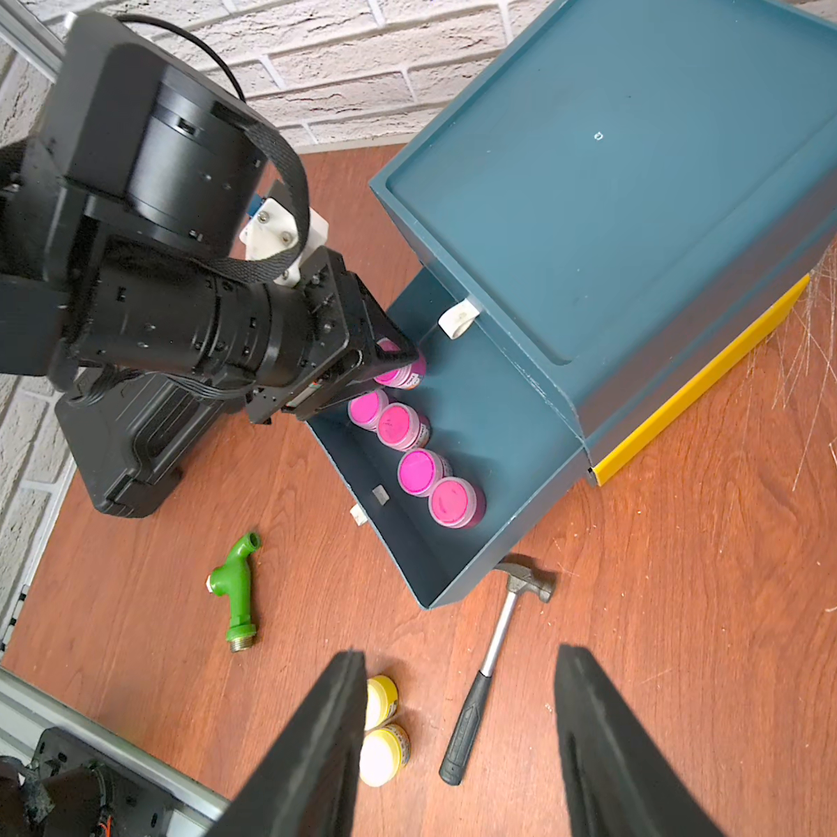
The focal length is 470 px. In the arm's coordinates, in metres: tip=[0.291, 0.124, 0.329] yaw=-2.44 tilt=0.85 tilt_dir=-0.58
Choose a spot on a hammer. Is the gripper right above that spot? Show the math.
Hammer: at (520, 582)
Going straight down, the gripper lands at: (585, 613)
Offset right in the picture ≈ -0.049 m
Offset up in the picture ≈ 0.022 m
Picture right, in the arm's axes = (cos(yaw), sin(yaw)) = (cos(-2.44), sin(-2.44)) = (-0.764, -0.645)
Picture up, in the arm's axes = (-sin(yaw), cos(yaw)) = (0.645, -0.764)
Move = offset right × picture right + offset up × picture up = -0.049 × (-0.764, -0.645) + 0.022 × (0.645, -0.764) = (0.052, 0.015) m
Goal = tip + move = (0.291, 0.124) + (0.052, 0.015) = (0.343, 0.139) m
Length of the move = √(0.052² + 0.015²) = 0.054 m
Lined up (within 0.02 m)? 0.054 ≥ 0.02, so no
